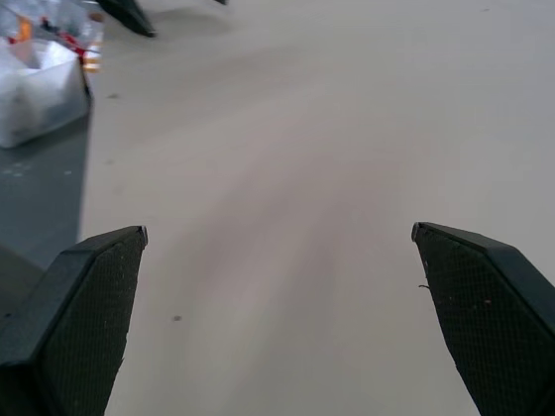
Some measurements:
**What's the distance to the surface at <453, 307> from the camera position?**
About 0.085 metres.

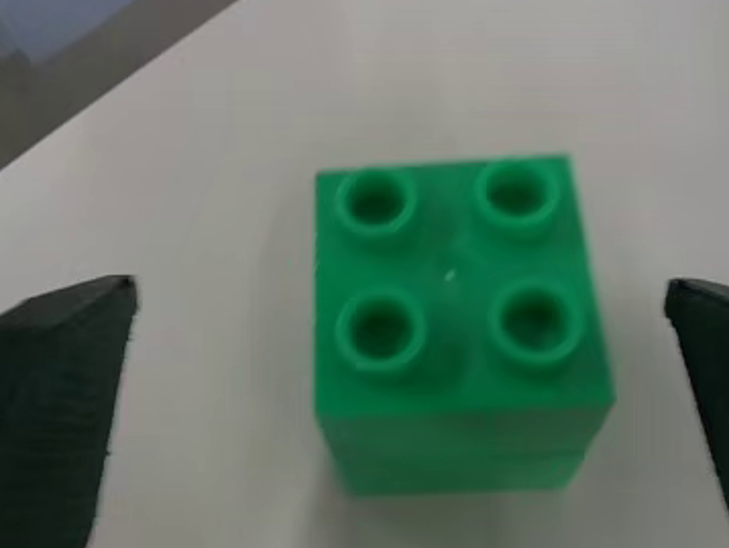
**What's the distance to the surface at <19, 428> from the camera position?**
About 0.066 metres.

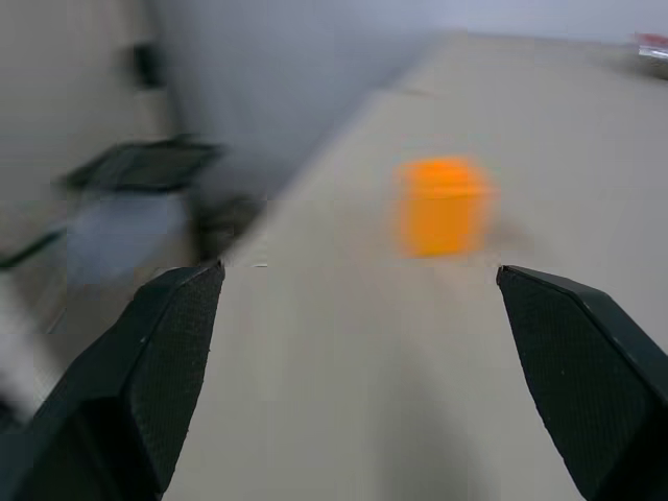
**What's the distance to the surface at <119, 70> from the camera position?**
About 0.793 metres.

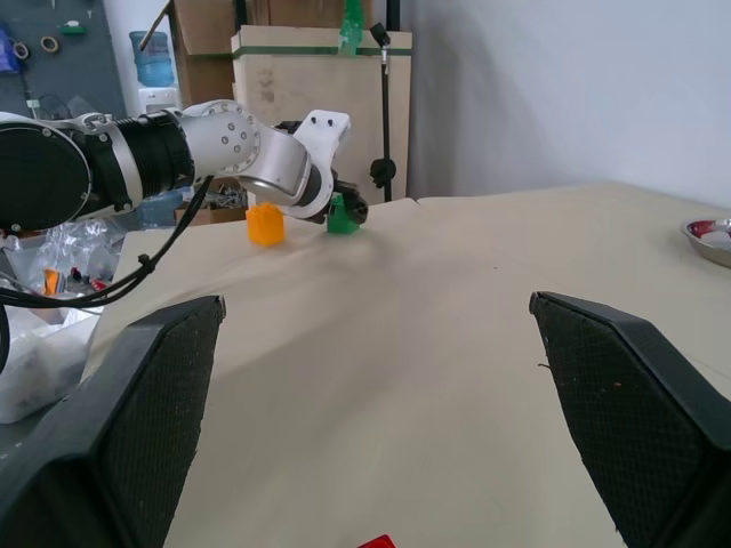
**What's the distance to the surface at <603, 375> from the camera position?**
About 0.076 metres.

